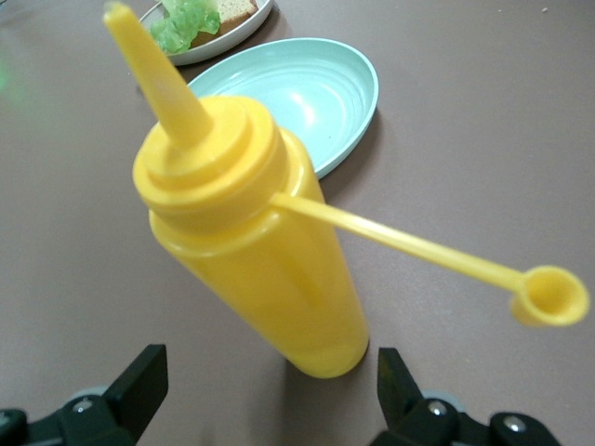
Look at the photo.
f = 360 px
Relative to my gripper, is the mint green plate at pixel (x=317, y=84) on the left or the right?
right

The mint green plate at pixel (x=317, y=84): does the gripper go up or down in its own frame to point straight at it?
up

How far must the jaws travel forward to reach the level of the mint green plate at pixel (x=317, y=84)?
18.8 cm

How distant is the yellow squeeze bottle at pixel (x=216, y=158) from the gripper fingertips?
11.4 cm

